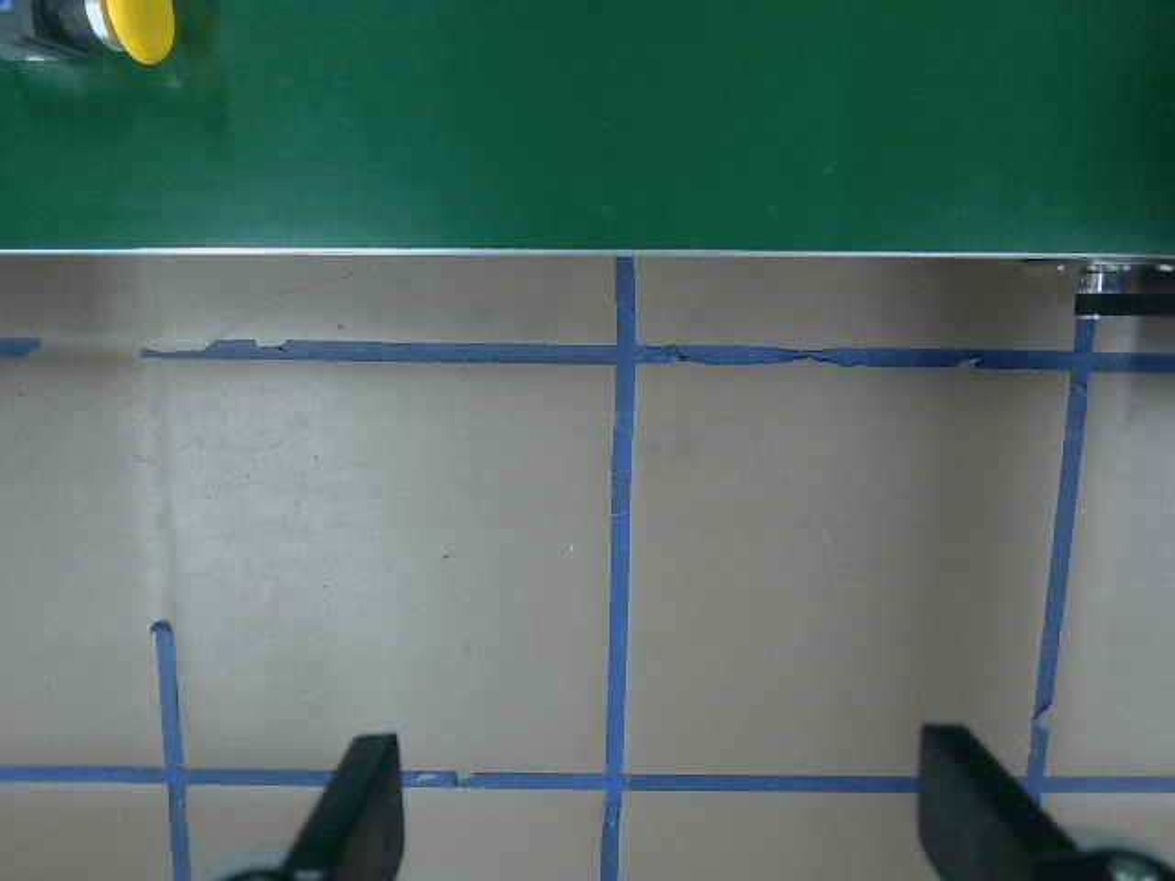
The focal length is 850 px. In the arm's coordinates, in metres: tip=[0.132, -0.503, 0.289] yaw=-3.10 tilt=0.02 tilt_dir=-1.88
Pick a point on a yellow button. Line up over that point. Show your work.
Yellow button: at (156, 35)
Spot straight below the gripper: (612, 497)
Offset right in the image ≈ -0.180 m
Offset up in the image ≈ 0.206 m
Image right, in the arm's axes = (cos(yaw), sin(yaw)) = (cos(-3.10), sin(-3.10)) = (-0.999, -0.042)
Image up, in the arm's axes = (-sin(yaw), cos(yaw)) = (0.042, -0.999)
Move = offset right × image right + offset up × image up = -0.180 × (-0.999, -0.042) + 0.206 × (0.042, -0.999) = (0.188, -0.198) m
New position = tip + move = (0.132, -0.503) + (0.188, -0.198) = (0.320, -0.701) m
Distance to move = √(0.188² + (-0.198)²) = 0.273 m
Already lined up (within 0.02 m)? 0.273 ≥ 0.02, so no
